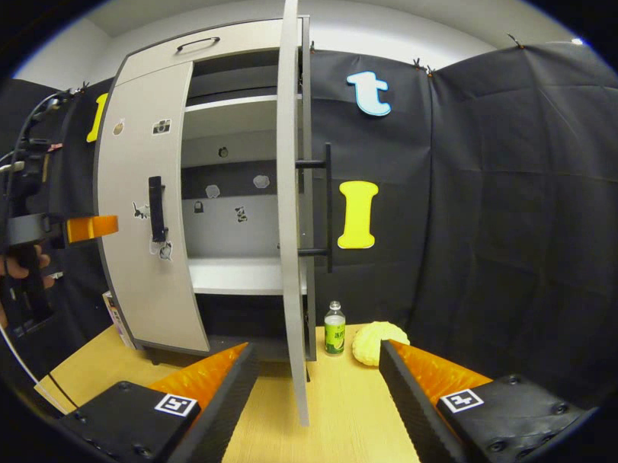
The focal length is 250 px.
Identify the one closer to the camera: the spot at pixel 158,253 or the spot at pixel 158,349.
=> The spot at pixel 158,253 is closer to the camera.
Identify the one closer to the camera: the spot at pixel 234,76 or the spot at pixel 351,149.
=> The spot at pixel 234,76 is closer to the camera.
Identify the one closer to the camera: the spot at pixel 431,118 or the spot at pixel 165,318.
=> The spot at pixel 165,318 is closer to the camera.
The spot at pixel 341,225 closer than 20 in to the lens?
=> no
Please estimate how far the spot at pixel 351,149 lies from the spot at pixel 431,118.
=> ~17.2 in
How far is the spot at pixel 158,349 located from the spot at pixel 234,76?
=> The distance is about 41.2 in.
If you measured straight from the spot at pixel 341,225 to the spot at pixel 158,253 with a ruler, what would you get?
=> ~25.4 in
